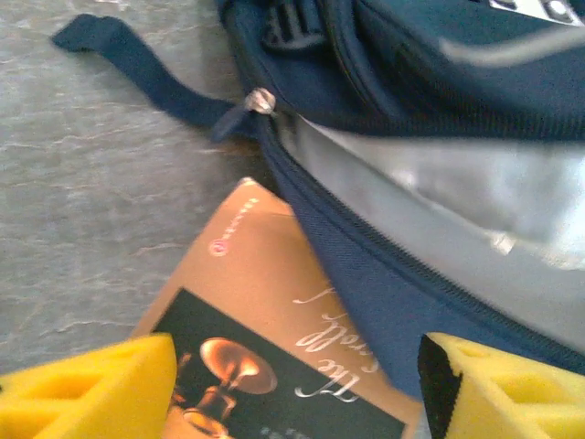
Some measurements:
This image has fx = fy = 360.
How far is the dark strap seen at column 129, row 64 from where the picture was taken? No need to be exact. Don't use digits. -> two hundred ten millimetres
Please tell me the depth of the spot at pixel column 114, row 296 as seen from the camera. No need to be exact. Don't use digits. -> one hundred seventy-seven millimetres
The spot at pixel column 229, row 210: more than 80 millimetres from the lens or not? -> yes
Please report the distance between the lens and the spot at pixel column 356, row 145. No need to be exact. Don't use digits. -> one hundred fifty-three millimetres
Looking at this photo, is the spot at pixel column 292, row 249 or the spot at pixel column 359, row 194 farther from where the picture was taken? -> the spot at pixel column 292, row 249
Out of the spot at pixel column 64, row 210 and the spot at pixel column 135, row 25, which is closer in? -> the spot at pixel column 64, row 210
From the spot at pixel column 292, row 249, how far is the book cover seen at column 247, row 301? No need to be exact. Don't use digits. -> thirty-six millimetres
